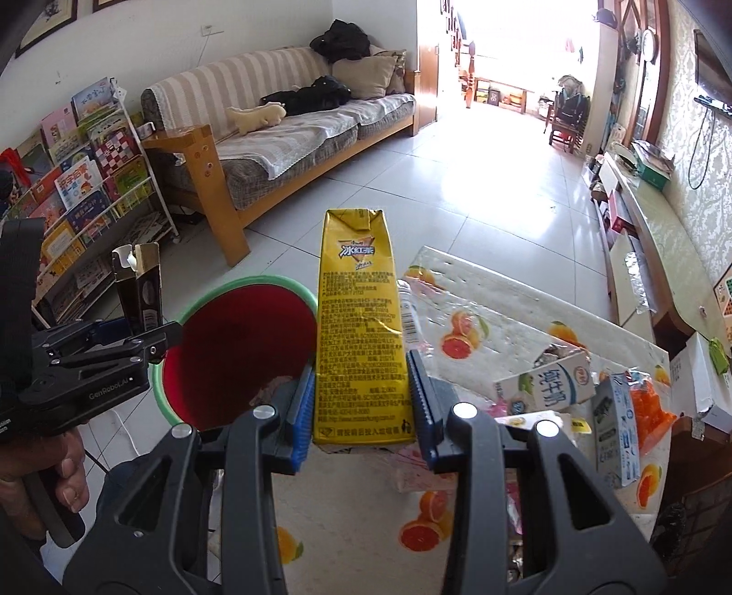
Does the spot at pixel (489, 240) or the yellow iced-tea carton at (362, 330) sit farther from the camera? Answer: spot at pixel (489, 240)
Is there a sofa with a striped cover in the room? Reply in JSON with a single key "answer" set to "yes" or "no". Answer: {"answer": "yes"}
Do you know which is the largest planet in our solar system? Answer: Jupiter
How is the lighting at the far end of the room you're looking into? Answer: It is very bright and overexposed there, with daylight washing out the detail.
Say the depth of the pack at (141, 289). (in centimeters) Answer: 14.9
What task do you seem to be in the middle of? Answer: I seem to be clearing empty cartons and wrappers off the table, probably into the nearby container.
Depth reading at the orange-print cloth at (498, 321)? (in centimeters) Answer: 36.0
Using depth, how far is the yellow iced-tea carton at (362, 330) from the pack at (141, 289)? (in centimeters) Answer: 15.8
